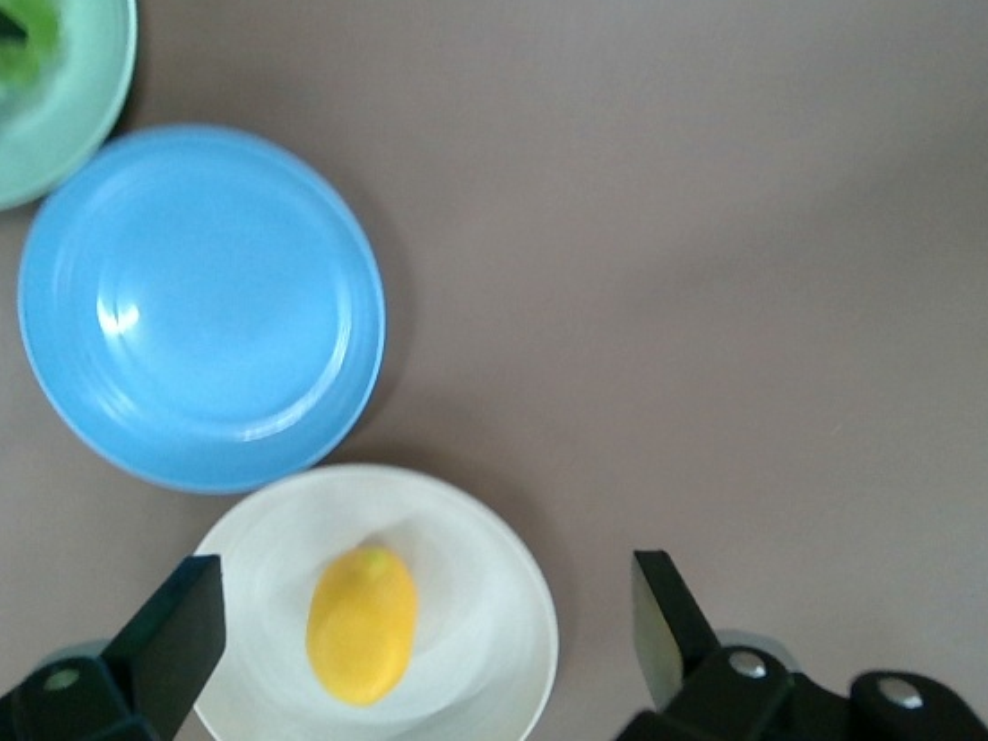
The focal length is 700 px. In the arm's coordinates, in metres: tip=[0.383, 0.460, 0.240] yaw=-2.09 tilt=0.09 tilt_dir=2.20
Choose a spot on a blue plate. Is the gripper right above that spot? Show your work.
Blue plate: at (205, 305)
Where the gripper would land: (466, 333)
Gap right in the image: about -0.146 m
Gap up in the image: about 0.019 m
Image right, in the arm's axes = (cos(yaw), sin(yaw)) = (cos(-2.09), sin(-2.09)) = (-0.496, -0.868)
Image up, in the arm's axes = (-sin(yaw), cos(yaw)) = (0.868, -0.496)
Move = gap right * image right + gap up * image up = -0.146 * (-0.496, -0.868) + 0.019 * (0.868, -0.496) = (0.089, 0.117) m
New position = tip + move = (0.383, 0.460) + (0.089, 0.117) = (0.472, 0.577) m
Length of the move = sqrt(0.089^2 + 0.117^2) = 0.147 m
Lined up (within 0.02 m)? 0.147 >= 0.02, so no
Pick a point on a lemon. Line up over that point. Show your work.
Lemon: at (364, 605)
Where the gripper would land: (466, 333)
Gap right in the image: about -0.054 m
Gap up in the image: about -0.130 m
Image right, in the arm's axes = (cos(yaw), sin(yaw)) = (cos(-2.09), sin(-2.09)) = (-0.496, -0.868)
Image up, in the arm's axes = (-sin(yaw), cos(yaw)) = (0.868, -0.496)
Move = gap right * image right + gap up * image up = -0.054 * (-0.496, -0.868) + (-0.130) * (0.868, -0.496) = (-0.086, 0.111) m
New position = tip + move = (0.383, 0.460) + (-0.086, 0.111) = (0.297, 0.571) m
Length of the move = sqrt((-0.086)^2 + 0.111^2) = 0.140 m
Lined up before moving (within 0.02 m)? 0.140 >= 0.02, so no
